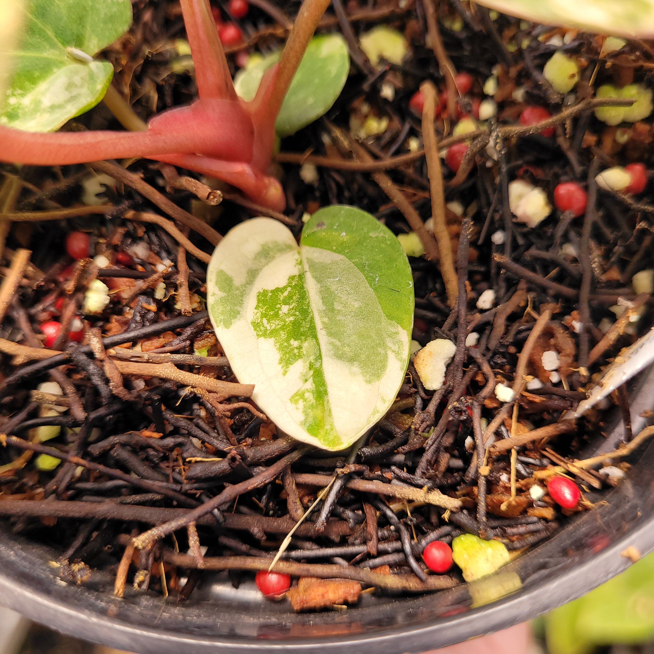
The small green leaflet near (314, 321) sits 6.8 centimetres from the camera.
Along the camera's viewing axis, the wood stick near (315, 570) is 6.4 centimetres out.
The surface at (27, 402) sits 7.0 centimetres from the camera.
The actual distance between the small green leaflet near (314, 321) and the wood stick near (315, 570) is close to 2.7 centimetres.
The 3D distance between the surface at (84, 192) and the surface at (488, 386) comes to 5.6 centimetres.
The camera sees the surface at (488, 386) at a depth of 7.0 centimetres.
